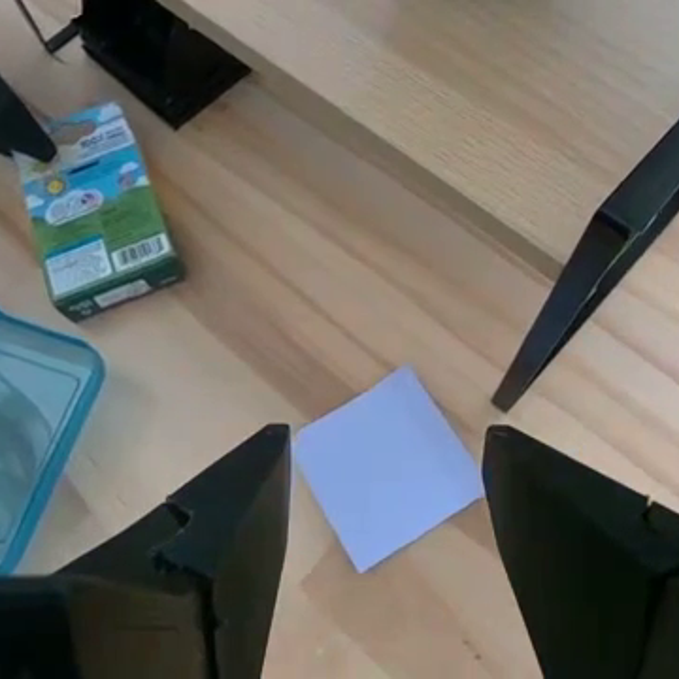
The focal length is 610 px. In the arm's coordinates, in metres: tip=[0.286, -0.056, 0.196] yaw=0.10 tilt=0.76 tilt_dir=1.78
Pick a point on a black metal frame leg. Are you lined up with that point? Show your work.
Black metal frame leg: at (644, 208)
Going straight down, the gripper lands at: (400, 541)
Error right in the picture ≈ 0.070 m
Error up in the picture ≈ 0.073 m
Picture right, in the arm's axes = (cos(yaw), sin(yaw)) = (cos(0.10), sin(0.10)) = (0.995, 0.100)
Picture up, in the arm's axes = (-sin(yaw), cos(yaw)) = (-0.100, 0.995)
Move = error right × picture right + error up × picture up = 0.070 × (0.995, 0.100) + 0.073 × (-0.100, 0.995) = (0.062, 0.080) m
Target = tip + move = (0.286, -0.056) + (0.062, 0.080) = (0.348, 0.024) m
Distance to move = √(0.062² + 0.080²) = 0.101 m
Lined up (within 0.02 m)? 0.101 ≥ 0.02, so no
